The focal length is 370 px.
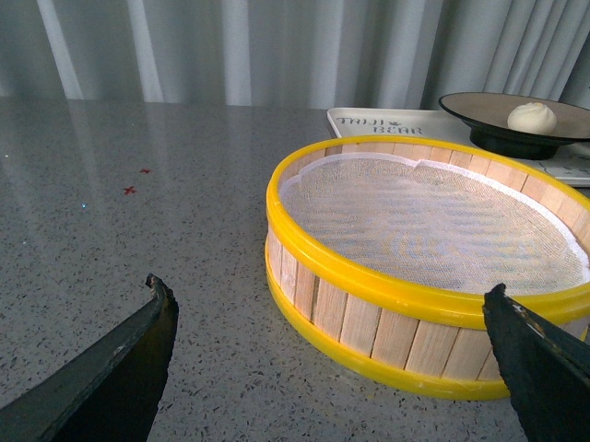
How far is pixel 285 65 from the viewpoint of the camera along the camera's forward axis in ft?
2.164

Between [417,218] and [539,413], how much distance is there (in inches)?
8.77

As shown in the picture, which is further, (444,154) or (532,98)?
(532,98)

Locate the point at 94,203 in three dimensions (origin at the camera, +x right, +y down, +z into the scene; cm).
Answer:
(-19.2, -2.1, 35.1)

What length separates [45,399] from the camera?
62 millimetres

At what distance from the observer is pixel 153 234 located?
311 mm

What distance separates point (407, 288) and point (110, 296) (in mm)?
193

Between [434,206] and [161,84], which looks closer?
[434,206]

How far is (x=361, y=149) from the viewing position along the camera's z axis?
0.338 meters

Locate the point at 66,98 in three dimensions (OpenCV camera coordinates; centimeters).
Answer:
(-42.1, -23.7, 67.4)

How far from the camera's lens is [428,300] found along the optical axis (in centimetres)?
16.4

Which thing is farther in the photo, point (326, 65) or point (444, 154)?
point (326, 65)

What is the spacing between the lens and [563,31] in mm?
598

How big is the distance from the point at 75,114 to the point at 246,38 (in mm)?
308

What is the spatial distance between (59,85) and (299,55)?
441 millimetres

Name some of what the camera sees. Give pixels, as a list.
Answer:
- steamer basket (415, 276)

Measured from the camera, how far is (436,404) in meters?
0.192

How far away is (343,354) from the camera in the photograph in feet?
0.663
